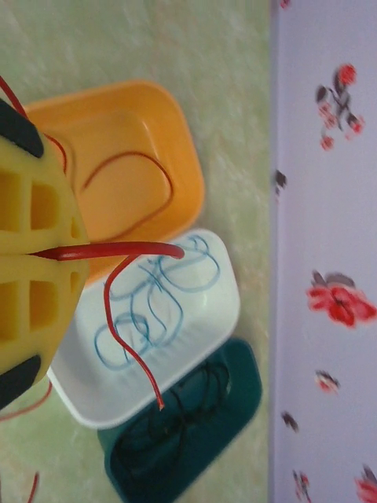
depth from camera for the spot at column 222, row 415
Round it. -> 0.50 m.
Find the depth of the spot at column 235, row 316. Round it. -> 0.43 m.
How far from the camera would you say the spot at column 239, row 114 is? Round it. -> 0.47 m.
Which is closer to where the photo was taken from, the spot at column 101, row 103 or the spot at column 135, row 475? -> The spot at column 101, row 103.
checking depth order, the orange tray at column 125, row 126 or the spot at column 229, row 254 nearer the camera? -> The orange tray at column 125, row 126.
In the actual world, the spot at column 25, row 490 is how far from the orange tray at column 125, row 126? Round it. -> 0.44 m.
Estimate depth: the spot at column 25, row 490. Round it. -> 0.36 m.
